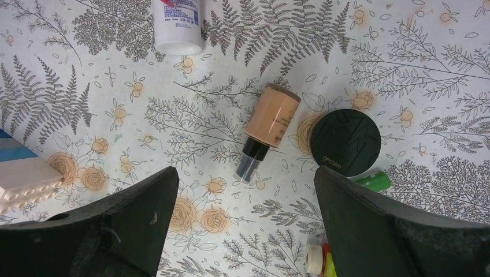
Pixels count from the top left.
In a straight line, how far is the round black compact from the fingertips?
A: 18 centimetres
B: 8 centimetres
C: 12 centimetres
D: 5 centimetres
C
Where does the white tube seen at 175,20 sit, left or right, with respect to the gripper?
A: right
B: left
B
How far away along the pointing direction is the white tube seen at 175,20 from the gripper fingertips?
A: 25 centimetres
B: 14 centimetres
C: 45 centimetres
B
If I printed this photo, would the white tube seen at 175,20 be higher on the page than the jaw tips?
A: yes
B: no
A
